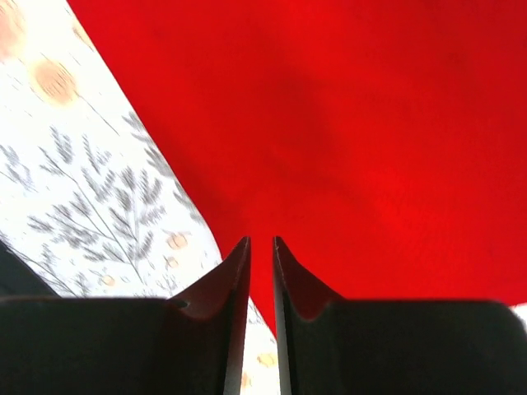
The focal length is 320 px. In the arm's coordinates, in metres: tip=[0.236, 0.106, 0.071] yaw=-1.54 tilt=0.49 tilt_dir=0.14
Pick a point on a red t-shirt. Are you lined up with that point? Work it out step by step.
Red t-shirt: at (354, 129)
Where the gripper would land: (267, 196)
Error right in the picture ~ 0.049 m
Error up in the picture ~ 0.043 m
Picture right, in the arm's axes = (cos(yaw), sin(yaw)) = (cos(-1.54), sin(-1.54)) = (0.031, -1.000)
Picture up, in the arm's axes = (-sin(yaw), cos(yaw)) = (1.000, 0.031)
Move = error right * picture right + error up * picture up = 0.049 * (0.031, -1.000) + 0.043 * (1.000, 0.031) = (0.045, -0.048) m
New position = tip + move = (0.236, 0.106) + (0.045, -0.048) = (0.281, 0.058) m
Length of the move = sqrt(0.045**2 + (-0.048)**2) = 0.066 m
Lined up (within 0.02 m)? 0.066 >= 0.02, so no
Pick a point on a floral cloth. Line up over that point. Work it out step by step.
Floral cloth: at (100, 217)
Where the gripper would land: (267, 196)
Error right in the picture ~ -0.114 m
Error up in the picture ~ -0.019 m
Picture right, in the arm's axes = (cos(yaw), sin(yaw)) = (cos(-1.54), sin(-1.54)) = (0.031, -1.000)
Picture up, in the arm's axes = (-sin(yaw), cos(yaw)) = (1.000, 0.031)
Move = error right * picture right + error up * picture up = -0.114 * (0.031, -1.000) + (-0.019) * (1.000, 0.031) = (-0.023, 0.113) m
New position = tip + move = (0.236, 0.106) + (-0.023, 0.113) = (0.213, 0.219) m
Length of the move = sqrt((-0.023)**2 + 0.113**2) = 0.115 m
Lined up already (within 0.02 m)? 0.115 >= 0.02, so no
